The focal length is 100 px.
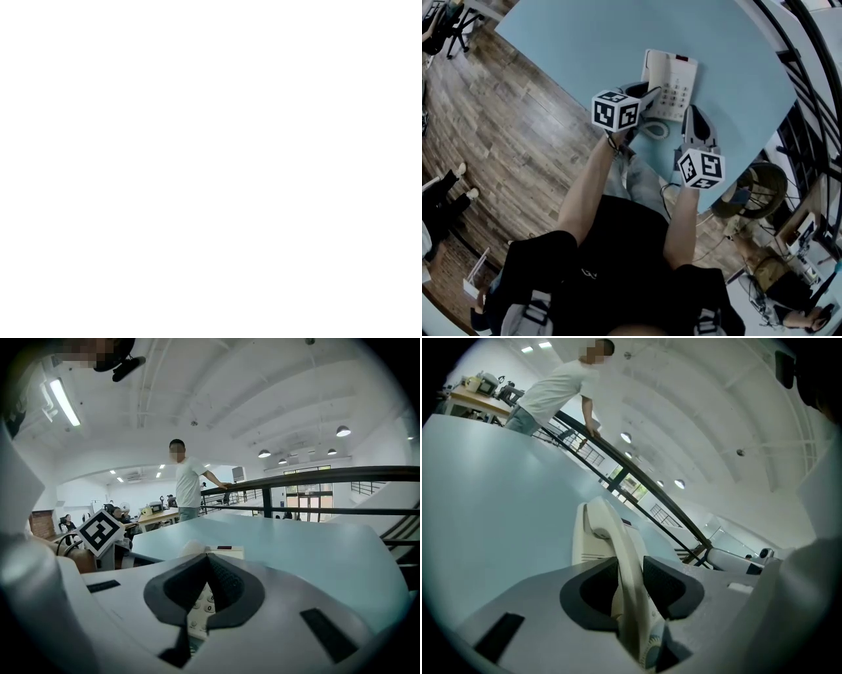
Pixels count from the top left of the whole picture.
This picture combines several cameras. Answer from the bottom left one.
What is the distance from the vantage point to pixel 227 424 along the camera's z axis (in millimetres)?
3327

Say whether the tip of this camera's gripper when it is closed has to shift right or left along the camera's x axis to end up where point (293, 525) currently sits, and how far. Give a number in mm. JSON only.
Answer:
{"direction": "right", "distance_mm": 452}

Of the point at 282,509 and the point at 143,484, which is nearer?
the point at 282,509

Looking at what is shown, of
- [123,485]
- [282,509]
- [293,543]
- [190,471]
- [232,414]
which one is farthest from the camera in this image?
[123,485]

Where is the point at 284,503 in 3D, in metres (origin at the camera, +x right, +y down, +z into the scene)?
(4.854, -0.067, 5.623)

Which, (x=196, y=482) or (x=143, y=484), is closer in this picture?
(x=196, y=482)

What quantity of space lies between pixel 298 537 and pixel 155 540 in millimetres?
741

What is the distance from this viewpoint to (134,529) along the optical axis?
5.178ft

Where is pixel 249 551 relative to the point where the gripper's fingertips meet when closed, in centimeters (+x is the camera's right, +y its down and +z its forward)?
(14.8, 11.6, 21.7)

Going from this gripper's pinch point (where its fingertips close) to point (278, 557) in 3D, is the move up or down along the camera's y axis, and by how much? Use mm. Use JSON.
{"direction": "down", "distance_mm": 113}

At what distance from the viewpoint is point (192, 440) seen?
335.0 centimetres

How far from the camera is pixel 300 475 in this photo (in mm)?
467

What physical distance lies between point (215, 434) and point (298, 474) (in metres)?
4.35

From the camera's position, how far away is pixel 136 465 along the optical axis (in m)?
2.52

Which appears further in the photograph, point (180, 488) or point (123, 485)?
point (123, 485)

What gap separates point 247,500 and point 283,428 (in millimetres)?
3937

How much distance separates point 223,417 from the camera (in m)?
2.89

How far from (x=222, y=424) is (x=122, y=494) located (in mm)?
6513

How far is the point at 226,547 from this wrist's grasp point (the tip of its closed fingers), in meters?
0.31

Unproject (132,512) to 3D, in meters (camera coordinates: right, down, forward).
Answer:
(-4.886, 0.511, 5.241)

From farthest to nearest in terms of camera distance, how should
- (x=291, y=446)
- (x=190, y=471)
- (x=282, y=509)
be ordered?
(x=291, y=446) > (x=190, y=471) > (x=282, y=509)

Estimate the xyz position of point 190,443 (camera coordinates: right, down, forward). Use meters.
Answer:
(-0.744, -2.306, 3.333)

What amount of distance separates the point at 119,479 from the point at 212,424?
5.81 metres

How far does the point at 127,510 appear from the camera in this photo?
1.78m

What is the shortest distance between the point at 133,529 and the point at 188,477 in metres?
1.47

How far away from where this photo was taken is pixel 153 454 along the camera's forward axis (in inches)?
108.15

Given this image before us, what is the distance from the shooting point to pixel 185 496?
4.114 ft
